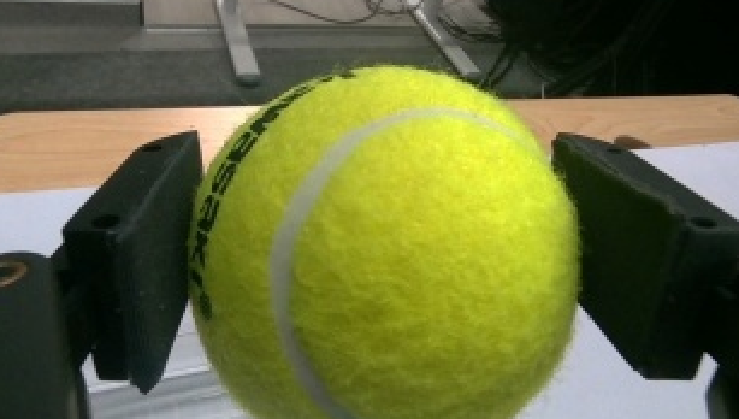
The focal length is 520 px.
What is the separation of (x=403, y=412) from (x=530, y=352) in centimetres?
1.9

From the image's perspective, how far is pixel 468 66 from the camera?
6.207 feet

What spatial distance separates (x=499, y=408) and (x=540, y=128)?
47.2 cm

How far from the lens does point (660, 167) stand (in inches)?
18.50

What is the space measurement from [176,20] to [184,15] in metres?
0.047

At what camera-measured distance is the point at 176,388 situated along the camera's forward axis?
0.752 feet

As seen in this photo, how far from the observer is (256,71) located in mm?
1542

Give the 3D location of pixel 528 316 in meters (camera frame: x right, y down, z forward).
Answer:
(0.020, 0.014, 0.067)

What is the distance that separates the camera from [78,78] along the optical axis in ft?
4.505

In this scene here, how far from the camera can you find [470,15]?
7.370 ft

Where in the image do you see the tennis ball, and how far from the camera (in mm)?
[386,263], 60 mm

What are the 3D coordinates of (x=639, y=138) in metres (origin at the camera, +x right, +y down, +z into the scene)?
(0.270, -0.071, 0.539)

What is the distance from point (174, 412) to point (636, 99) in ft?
1.893

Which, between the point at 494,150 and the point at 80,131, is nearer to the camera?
the point at 494,150

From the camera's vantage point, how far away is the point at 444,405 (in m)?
0.065

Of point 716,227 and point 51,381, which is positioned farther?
point 716,227

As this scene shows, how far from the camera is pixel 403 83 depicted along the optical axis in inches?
2.77

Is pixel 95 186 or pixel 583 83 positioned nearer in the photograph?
pixel 95 186
